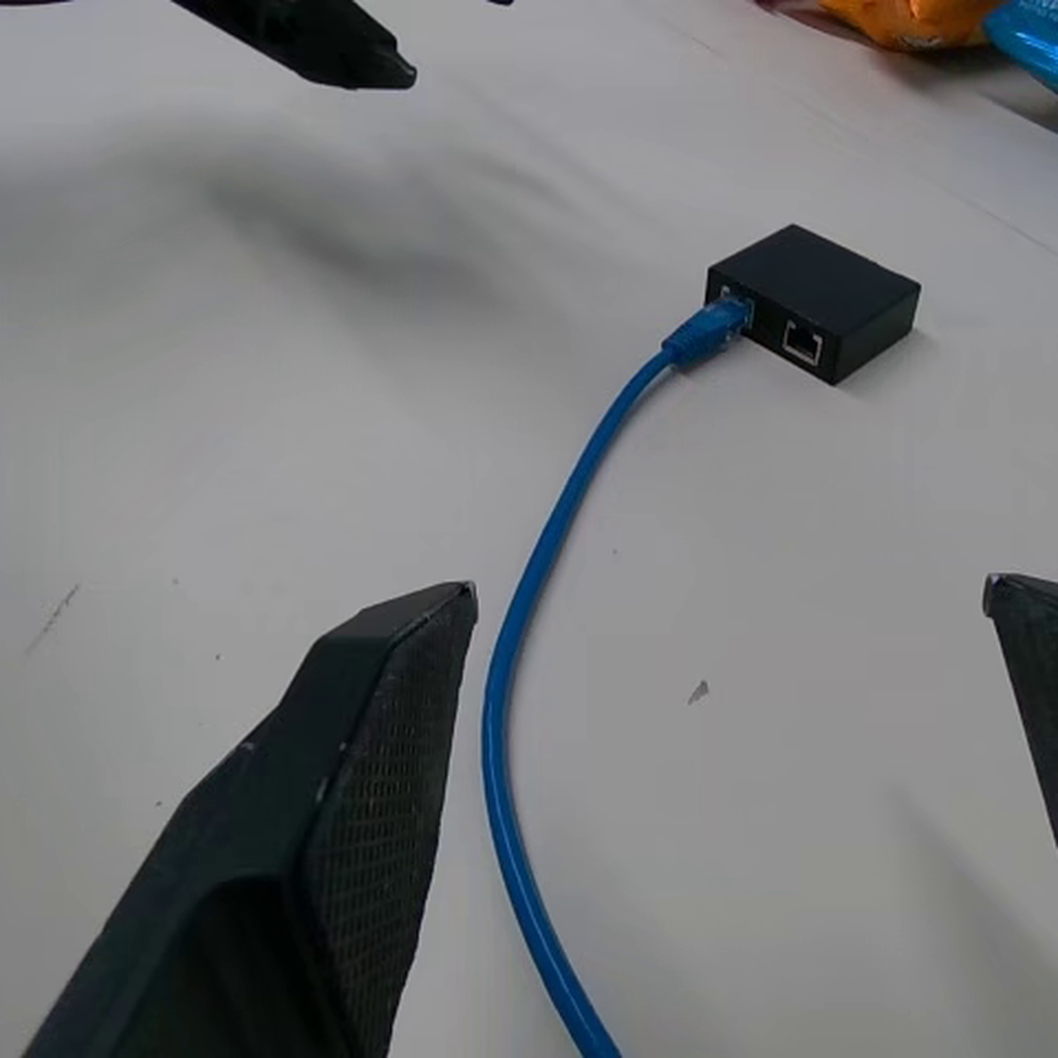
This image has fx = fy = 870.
To sit at the horizontal centre of the frame, the empty-looking port should move left.
camera-frame move from the small black box at (829, 307) to the empty-looking port at (801, 342): 0.8 cm left, 1.0 cm down and 0.2 cm forward
